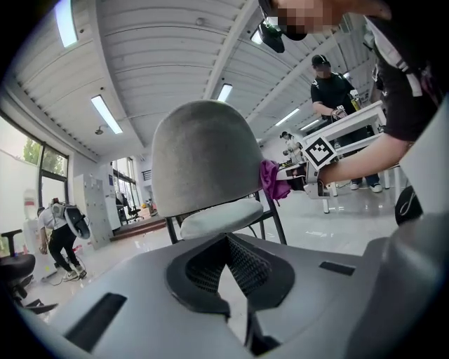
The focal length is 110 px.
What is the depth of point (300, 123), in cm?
524.5
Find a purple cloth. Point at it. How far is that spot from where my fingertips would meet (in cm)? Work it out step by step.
Where the fingertips would meet: pixel (232, 228), depth ≈ 11.0 cm
Purple cloth: pixel (276, 190), depth ≈ 31.9 cm
Ahead = object depth − fingertip depth = 31.9 − 11.0 = 20.9 cm
Right of the fingertips ≈ 15.8 cm
Down from the fingertips ≈ -2.0 cm
Total distance = √(ahead² + right² + down²) = √(20.9² + 15.8² + (-2.0)²) = 26.3 cm
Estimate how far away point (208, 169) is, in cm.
26.2
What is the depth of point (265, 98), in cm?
291.2
